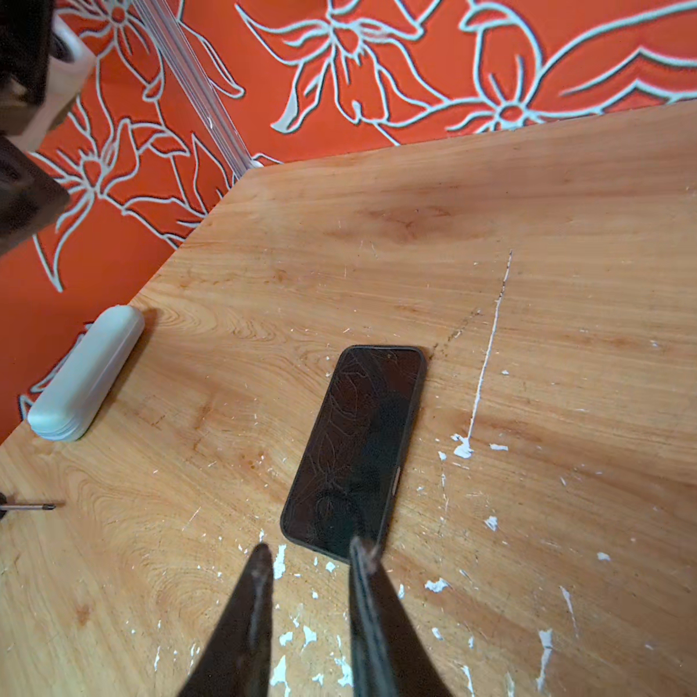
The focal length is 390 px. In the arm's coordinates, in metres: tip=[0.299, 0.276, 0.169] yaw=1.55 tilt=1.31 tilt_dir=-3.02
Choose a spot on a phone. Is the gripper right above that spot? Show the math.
Phone: pixel (356, 446)
Where the gripper would land: (457, 672)
Offset right in the picture ≈ -0.039 m
Offset up in the picture ≈ 0.119 m
Picture right, in the arm's axes = (cos(yaw), sin(yaw)) = (cos(1.55), sin(1.55)) = (0.021, 1.000)
Picture up, in the arm's axes = (-sin(yaw), cos(yaw)) = (-1.000, 0.021)
Move = offset right × picture right + offset up × picture up = -0.039 × (0.021, 1.000) + 0.119 × (-1.000, 0.021) = (-0.120, -0.037) m
New position = tip + move = (0.299, 0.276) + (-0.120, -0.037) = (0.179, 0.239) m
Distance to move = √((-0.120)² + (-0.037)²) = 0.126 m
Lined up (within 0.02 m)? 0.126 ≥ 0.02, so no
